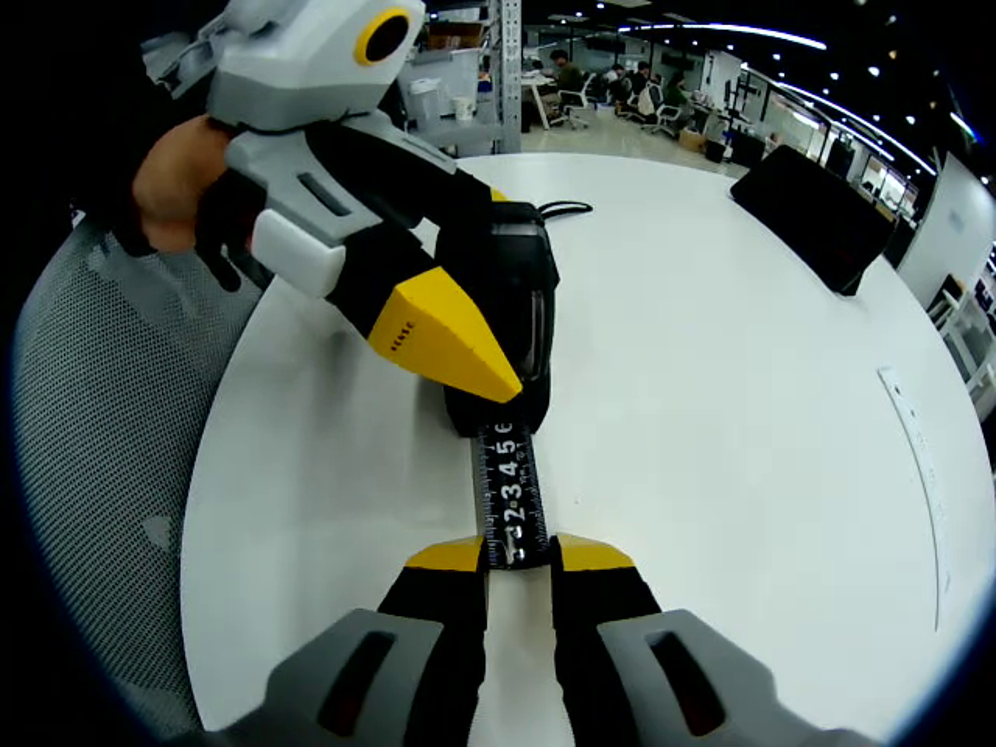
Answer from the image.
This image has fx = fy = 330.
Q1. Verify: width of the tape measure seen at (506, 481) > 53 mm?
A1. Nope

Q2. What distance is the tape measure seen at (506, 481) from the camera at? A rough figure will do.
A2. Roughly 124 mm.

